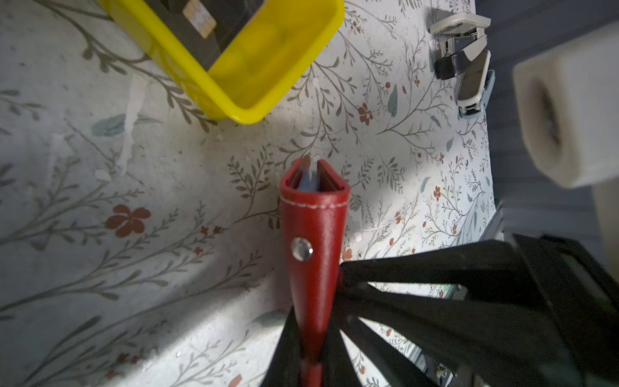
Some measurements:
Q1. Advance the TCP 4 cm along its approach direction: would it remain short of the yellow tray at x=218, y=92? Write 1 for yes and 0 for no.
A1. 0

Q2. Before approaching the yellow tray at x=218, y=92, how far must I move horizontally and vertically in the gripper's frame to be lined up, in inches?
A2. left by 1.3 in; up by 3.3 in

